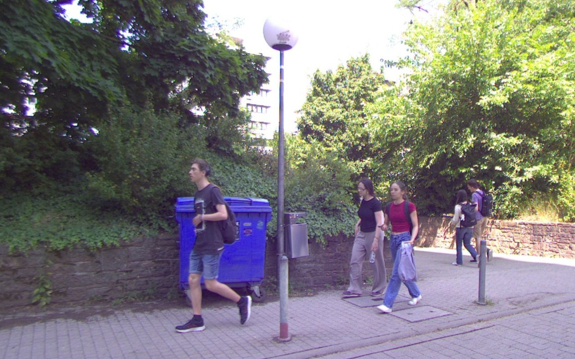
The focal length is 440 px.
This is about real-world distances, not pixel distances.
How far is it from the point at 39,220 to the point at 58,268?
28.0 inches

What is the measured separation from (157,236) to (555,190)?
34.3ft

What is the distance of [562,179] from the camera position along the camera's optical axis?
10.3 meters

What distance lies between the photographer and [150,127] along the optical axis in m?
6.82

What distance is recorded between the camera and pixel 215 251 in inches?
186

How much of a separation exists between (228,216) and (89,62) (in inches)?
147

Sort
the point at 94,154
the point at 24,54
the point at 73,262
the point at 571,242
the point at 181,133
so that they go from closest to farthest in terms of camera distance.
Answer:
the point at 24,54
the point at 73,262
the point at 94,154
the point at 181,133
the point at 571,242

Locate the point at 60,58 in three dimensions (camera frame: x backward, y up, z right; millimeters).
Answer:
(-5982, 1471, -2862)

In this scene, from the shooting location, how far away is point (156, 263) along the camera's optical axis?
6.22 meters

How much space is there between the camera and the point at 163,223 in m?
6.60

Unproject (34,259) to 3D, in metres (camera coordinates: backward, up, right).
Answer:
(-5.82, -0.97, -3.13)

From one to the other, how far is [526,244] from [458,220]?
9.86ft

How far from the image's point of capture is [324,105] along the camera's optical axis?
18.9 meters

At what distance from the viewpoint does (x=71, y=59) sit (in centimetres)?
665

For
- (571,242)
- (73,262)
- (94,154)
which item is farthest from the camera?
(571,242)

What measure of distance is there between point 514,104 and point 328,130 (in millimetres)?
8185

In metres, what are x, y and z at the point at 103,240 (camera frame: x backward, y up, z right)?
(-5.99, -0.77, -2.37)

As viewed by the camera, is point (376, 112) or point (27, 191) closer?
point (27, 191)

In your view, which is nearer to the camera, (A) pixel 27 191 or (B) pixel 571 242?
(A) pixel 27 191

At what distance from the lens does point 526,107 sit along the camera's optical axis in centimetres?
1238

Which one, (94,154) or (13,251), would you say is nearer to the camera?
(13,251)

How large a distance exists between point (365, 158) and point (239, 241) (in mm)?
12027

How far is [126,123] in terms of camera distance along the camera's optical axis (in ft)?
21.5
